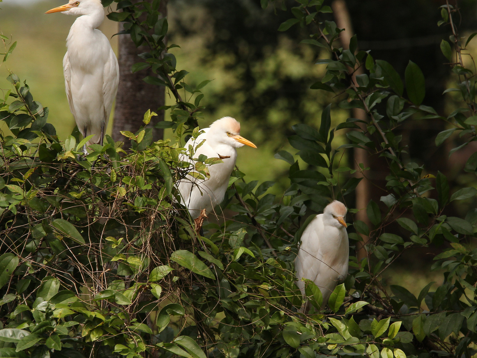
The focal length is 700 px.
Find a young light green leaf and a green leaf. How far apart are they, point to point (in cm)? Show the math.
Young light green leaf: at (191, 263), depth ≈ 164.5 cm
Green leaf: at (414, 83), depth ≈ 206.5 cm
Gap in the image plane ≈ 79.3 cm
Depth gap = 206.5 - 164.5 = 42.0 cm
Straight-line distance = sqrt(gap in the image plane^2 + depth gap^2) = sqrt(79.3^2 + 42.0^2) = 89.7 cm
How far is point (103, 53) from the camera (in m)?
2.447
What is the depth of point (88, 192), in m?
1.738
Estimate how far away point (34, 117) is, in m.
1.874
